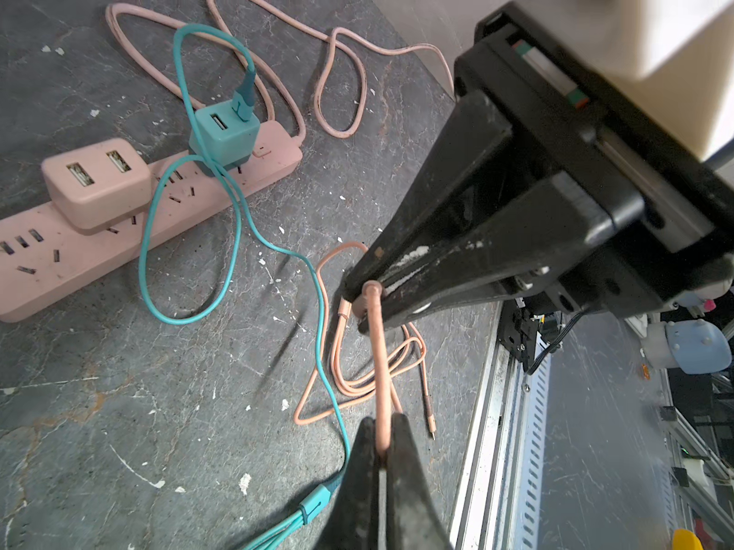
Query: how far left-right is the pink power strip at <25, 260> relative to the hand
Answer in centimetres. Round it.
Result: Left: 20 cm
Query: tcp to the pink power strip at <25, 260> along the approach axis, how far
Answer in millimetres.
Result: About 90 mm
